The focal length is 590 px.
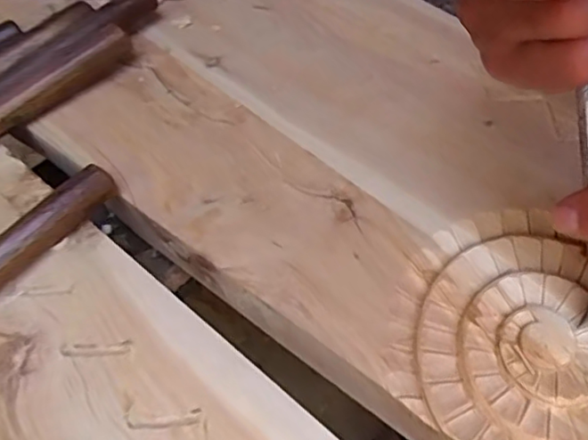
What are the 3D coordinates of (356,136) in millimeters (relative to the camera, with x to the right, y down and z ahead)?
(33, -44, 304)

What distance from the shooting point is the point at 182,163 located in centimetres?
31.3

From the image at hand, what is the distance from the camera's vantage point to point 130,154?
12.62 inches

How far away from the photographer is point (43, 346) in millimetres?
269

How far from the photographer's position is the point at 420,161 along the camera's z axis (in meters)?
0.289

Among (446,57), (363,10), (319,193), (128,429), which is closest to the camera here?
(128,429)

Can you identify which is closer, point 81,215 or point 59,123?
point 81,215

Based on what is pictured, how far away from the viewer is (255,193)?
0.294 m

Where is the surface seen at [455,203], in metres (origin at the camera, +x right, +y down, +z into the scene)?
(0.077, -0.008, 0.273)

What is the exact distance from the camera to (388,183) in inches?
11.22

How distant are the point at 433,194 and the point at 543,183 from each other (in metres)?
0.053

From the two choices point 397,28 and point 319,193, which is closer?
point 319,193

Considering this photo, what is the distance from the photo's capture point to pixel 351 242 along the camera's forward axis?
0.270 metres

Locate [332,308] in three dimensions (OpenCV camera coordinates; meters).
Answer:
(0.017, 0.037, 0.254)

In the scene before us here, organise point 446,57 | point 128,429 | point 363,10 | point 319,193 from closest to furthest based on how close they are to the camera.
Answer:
point 128,429 < point 319,193 < point 446,57 < point 363,10

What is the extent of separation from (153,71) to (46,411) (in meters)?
0.190

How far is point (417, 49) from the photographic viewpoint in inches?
13.10

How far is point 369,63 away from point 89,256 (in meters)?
0.178

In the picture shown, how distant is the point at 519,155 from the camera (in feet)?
0.924

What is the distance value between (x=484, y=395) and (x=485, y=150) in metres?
0.121

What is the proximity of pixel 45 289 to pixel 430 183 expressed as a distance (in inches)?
7.13

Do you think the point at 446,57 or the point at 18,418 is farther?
the point at 446,57
